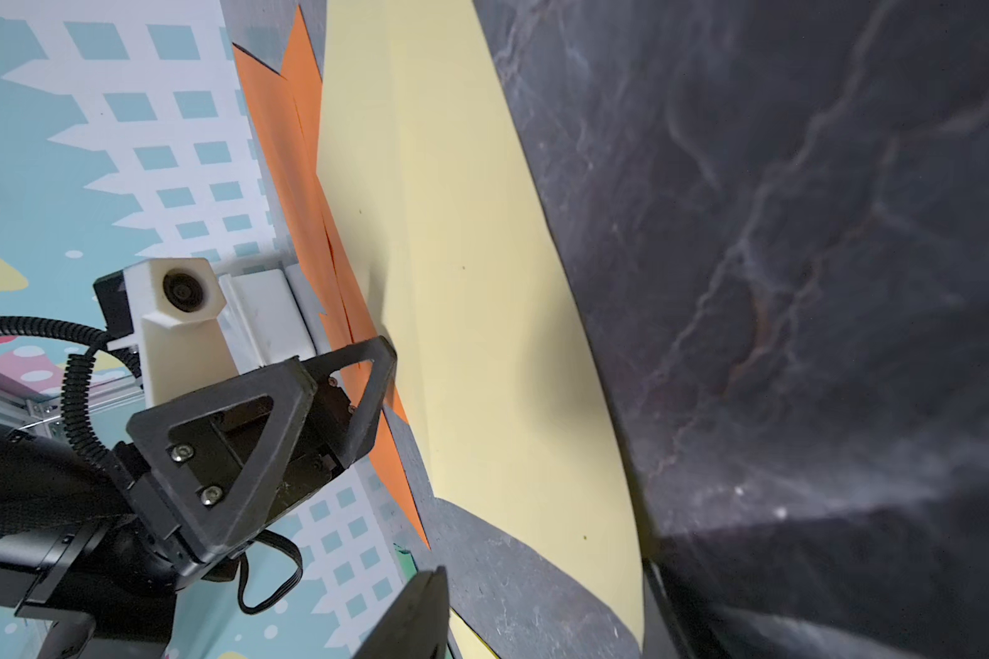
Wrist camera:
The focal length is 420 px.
Side offset from my fingertips to the pale yellow sheet at (423,174)? I need it in centimeters. Round it. Answer in JSON. Use signs: + is right.
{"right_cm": -3}
Going 3 cm along the direction the fingers point: short of the pale yellow sheet at (423,174) still? Answer in JSON.
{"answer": true}
